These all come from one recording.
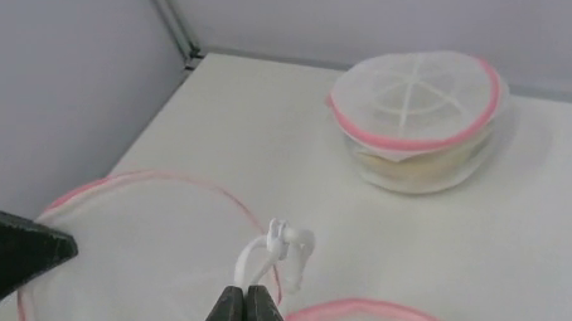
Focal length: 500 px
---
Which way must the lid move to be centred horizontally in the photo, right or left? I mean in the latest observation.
left
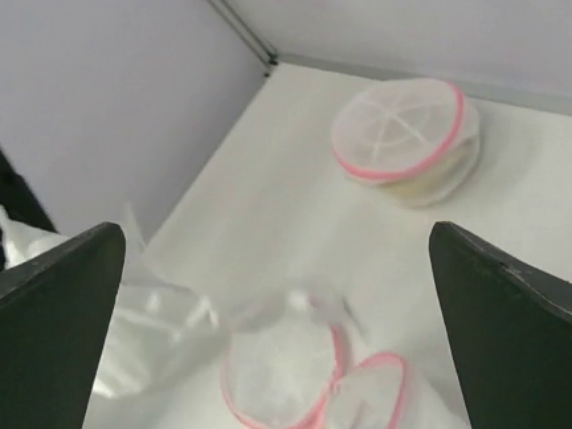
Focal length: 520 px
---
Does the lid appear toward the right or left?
right
